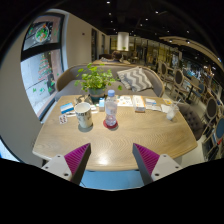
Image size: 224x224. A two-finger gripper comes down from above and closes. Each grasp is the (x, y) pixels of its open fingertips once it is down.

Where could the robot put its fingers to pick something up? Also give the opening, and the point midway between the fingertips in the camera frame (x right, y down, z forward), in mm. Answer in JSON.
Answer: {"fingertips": [[106, 94], [117, 98]], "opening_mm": 71, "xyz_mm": [-4, -74, 432]}

